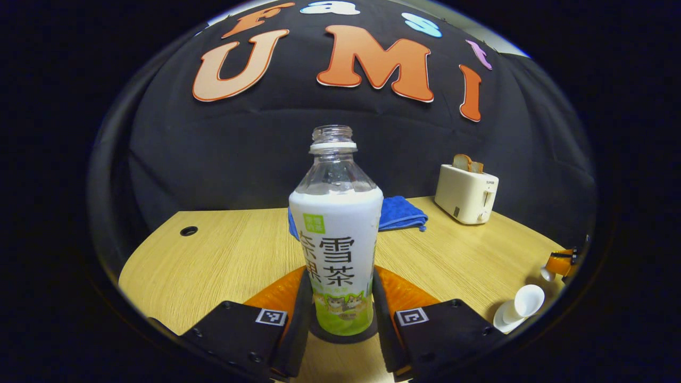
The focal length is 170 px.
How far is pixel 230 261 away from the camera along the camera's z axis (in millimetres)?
246

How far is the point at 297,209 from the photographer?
0.287 ft

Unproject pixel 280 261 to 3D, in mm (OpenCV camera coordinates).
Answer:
(-106, 137, 270)

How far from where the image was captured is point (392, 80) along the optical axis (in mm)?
406

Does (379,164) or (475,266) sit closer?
(475,266)

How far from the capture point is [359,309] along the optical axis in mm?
106

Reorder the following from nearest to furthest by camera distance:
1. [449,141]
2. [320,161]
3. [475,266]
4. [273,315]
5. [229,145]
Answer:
[273,315] → [320,161] → [475,266] → [229,145] → [449,141]

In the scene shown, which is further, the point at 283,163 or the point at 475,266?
the point at 283,163

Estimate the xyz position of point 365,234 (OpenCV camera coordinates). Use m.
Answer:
(0.014, 0.024, 0.089)

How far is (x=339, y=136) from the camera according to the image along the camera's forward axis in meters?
0.095

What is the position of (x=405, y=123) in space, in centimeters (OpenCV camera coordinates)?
(20.9, -25.8, 47.4)

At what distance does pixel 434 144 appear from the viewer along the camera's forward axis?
0.524 meters

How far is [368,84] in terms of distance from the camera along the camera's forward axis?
40.1 cm

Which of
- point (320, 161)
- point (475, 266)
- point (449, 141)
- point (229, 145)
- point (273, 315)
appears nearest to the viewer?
point (273, 315)

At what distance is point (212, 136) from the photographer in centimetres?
35.2

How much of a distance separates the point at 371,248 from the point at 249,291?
220 millimetres

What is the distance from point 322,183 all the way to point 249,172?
0.417 meters

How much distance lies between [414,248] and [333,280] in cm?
28.2

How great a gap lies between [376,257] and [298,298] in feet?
0.782

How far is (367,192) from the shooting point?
0.285 ft

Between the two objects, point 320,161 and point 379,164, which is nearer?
point 320,161

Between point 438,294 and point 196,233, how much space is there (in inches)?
21.31

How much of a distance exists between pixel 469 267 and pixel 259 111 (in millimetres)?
638
